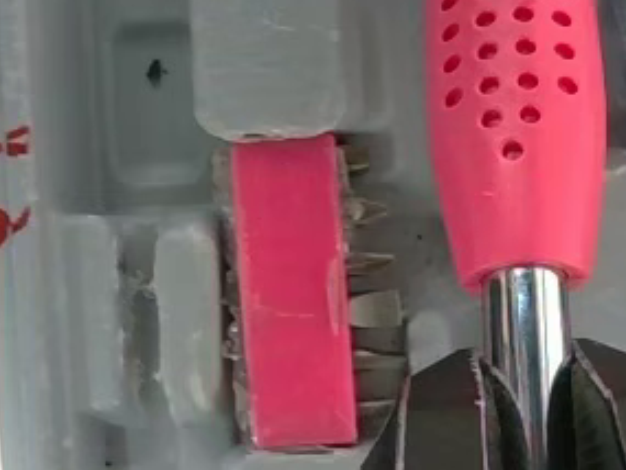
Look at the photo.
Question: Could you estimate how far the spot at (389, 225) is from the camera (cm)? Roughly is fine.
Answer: 13

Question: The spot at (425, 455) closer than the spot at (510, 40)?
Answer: yes

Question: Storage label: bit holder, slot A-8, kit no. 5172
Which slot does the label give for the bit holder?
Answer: Slot A-8

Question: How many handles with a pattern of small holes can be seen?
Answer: Just one

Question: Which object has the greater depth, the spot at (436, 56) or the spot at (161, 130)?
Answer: spot at (161, 130)

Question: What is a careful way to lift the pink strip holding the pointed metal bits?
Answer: Hold the pink plastic, avoiding the tips

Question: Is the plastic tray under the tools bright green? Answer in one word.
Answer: No

